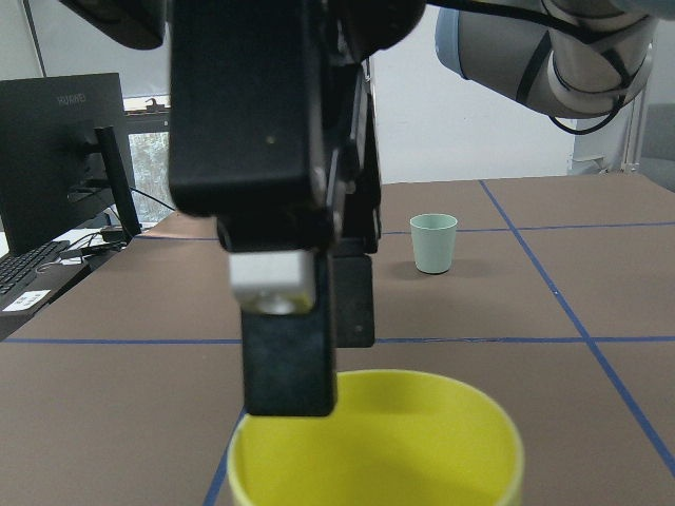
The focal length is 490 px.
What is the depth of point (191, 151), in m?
0.090
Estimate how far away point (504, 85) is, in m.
0.423
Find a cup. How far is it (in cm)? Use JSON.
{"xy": [435, 231], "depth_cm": 77.7}
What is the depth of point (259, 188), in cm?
9.0
